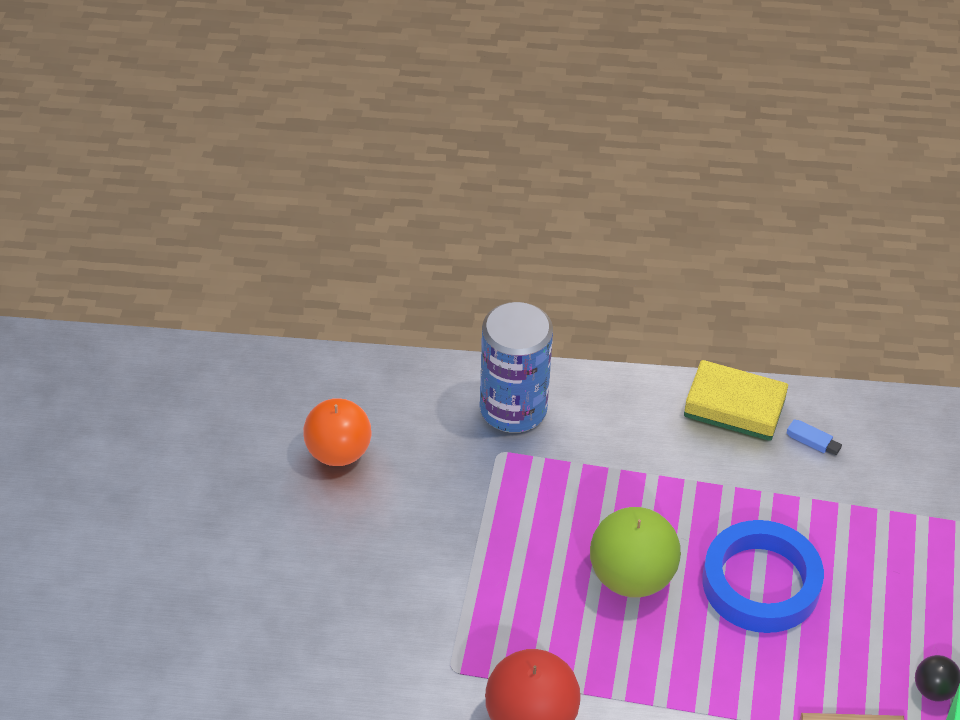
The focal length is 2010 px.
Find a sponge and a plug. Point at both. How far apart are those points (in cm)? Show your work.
Sponge: at (735, 400), depth ≈ 193.3 cm
Plug: at (813, 437), depth ≈ 192.6 cm
Offset across the image ≈ 8.2 cm
Depth offset = 193.3 - 192.6 = 0.7 cm
Straight-line distance = √(offset across the image² + depth offset²) = √(8.2² + 0.7²) = 8.2 cm
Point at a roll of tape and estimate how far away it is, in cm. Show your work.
Position in the image: (754, 610)
Edge pixels: (705, 562), (820, 590)
Span in pixels = √((820 - 705)² + (590 - 562)²) = 118 px
Physical span ≈ 10.4 cm
Distance = focal length · physical span / span in pixels = 2010 · 10.4 / 118 = 177.2 cm
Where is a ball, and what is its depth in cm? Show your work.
Position in the image: (937, 678)
Edge pixels: (937, 655), (937, 701)
Span in pixels = 701 - 655 = 46 px
Physical span ≈ 3.9 cm
Distance = focal length · physical span / span in pixels = 2010 · 3.9 / 46 = 170.4 cm
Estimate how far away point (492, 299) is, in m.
3.17
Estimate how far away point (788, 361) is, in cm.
310.0
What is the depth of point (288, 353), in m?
1.99
